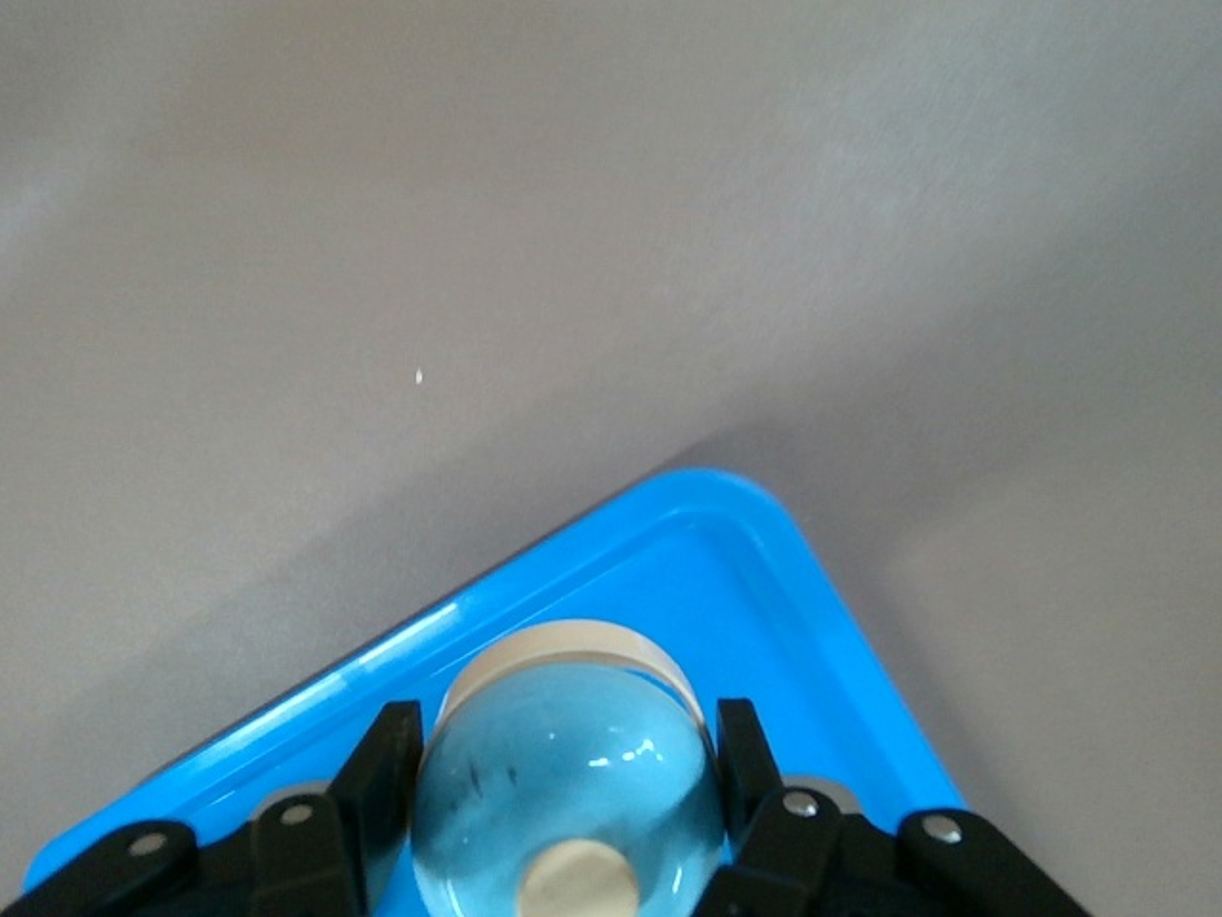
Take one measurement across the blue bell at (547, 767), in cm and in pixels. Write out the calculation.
Physical size ≈ 5.4 cm
Edge pixels: (421, 767), (715, 767)
Size in pixels = 715 - 421 = 294 px
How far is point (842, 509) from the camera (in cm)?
27.2
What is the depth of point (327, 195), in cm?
27.3
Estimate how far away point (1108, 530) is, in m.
0.267
